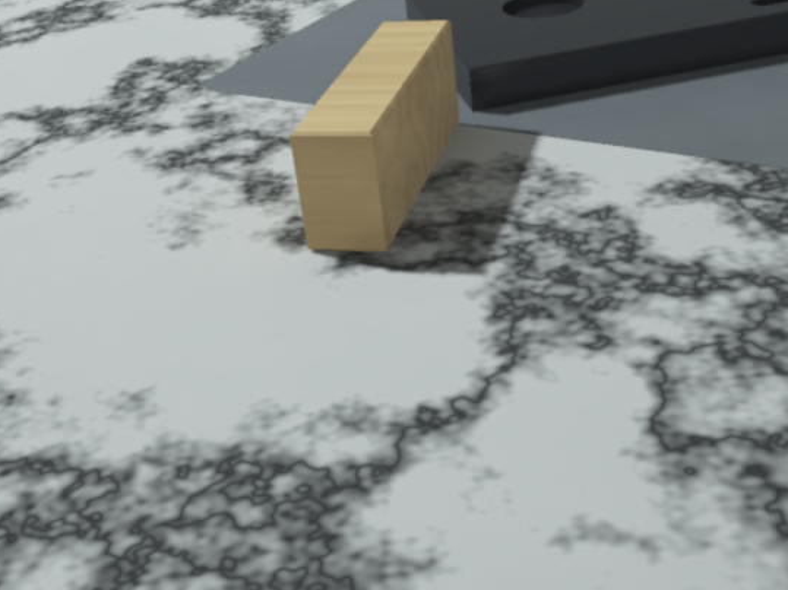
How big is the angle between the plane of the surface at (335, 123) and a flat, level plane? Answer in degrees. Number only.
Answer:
0
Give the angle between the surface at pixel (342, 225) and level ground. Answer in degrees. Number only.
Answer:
90
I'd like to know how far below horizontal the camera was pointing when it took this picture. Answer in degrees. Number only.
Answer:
30
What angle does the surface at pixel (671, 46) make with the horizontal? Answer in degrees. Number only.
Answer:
90
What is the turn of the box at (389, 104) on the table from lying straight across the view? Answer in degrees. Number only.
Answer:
75
